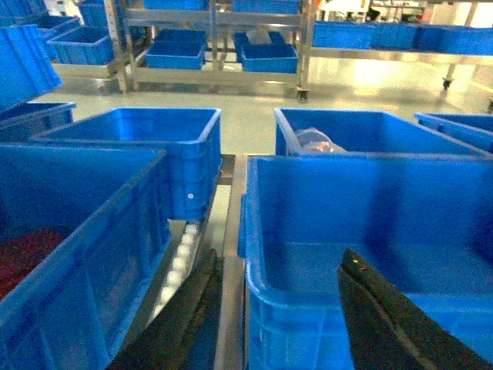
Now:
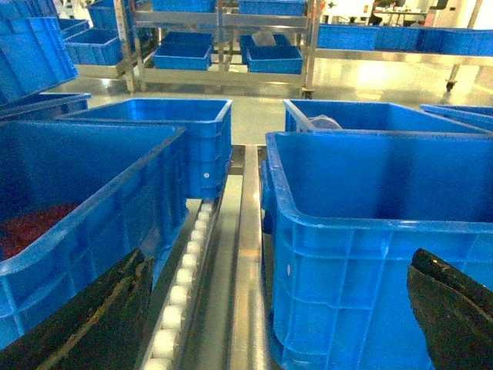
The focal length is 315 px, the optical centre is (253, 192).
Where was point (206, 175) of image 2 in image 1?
[190, 196]
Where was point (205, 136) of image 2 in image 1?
[188, 157]
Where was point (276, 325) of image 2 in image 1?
out of view
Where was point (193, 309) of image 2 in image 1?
hidden
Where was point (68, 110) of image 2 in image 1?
[51, 124]
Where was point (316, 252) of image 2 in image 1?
[286, 329]
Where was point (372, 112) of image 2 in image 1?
[365, 122]
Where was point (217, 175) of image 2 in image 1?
[202, 194]
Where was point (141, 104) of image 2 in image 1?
[127, 113]
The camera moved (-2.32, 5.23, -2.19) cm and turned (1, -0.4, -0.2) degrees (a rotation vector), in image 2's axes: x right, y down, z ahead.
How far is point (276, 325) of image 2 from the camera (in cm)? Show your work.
Same point in image 1: out of view, so can't triangulate
Depth by eye ≈ 29.8 cm
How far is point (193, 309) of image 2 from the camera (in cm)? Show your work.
Same point in image 1: hidden, so can't triangulate
Depth by eye ≈ 38.5 cm
